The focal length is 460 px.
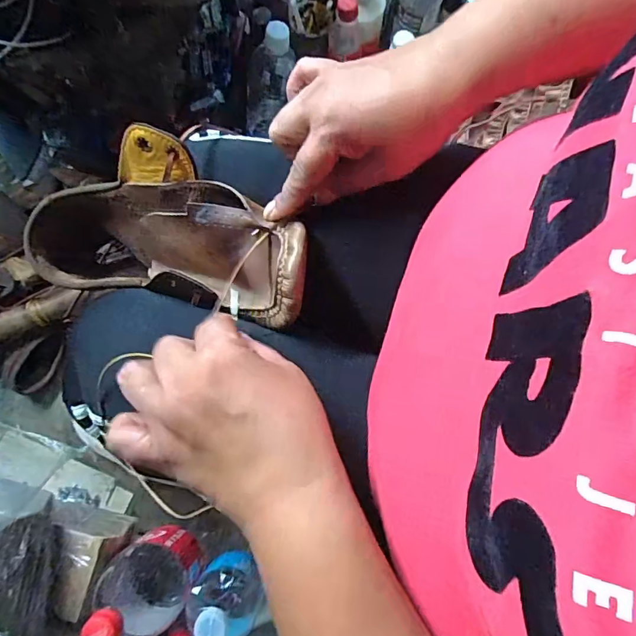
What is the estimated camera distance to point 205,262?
339mm

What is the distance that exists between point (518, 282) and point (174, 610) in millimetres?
592

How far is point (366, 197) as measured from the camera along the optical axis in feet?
1.030

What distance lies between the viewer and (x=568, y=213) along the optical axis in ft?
0.525

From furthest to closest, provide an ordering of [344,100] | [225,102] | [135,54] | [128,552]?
[225,102], [135,54], [128,552], [344,100]

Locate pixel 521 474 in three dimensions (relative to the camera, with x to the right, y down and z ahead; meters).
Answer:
(0.061, 0.047, 0.139)

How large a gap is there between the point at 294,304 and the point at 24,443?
62.9 cm

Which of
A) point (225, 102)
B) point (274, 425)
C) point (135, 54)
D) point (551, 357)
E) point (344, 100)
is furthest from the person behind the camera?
point (225, 102)

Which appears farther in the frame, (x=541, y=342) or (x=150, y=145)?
(x=150, y=145)

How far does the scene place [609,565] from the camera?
0.369 ft

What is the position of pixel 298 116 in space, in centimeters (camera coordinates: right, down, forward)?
(-1.2, -12.2, 27.9)

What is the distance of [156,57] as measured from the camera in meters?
0.712

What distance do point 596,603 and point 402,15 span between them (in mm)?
853

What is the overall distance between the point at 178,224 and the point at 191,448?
6.45 inches

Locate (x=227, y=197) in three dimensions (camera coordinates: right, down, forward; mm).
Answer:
(-61, -82, 313)

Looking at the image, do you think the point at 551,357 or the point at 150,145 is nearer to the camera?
the point at 551,357

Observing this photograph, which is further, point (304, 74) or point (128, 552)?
point (128, 552)

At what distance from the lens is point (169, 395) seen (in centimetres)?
22.8

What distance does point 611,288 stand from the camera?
0.133 metres

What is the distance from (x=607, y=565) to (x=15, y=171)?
95.9 centimetres

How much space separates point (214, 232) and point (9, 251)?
0.554m

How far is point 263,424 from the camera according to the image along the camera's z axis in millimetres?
221

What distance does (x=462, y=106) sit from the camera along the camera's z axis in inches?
10.32
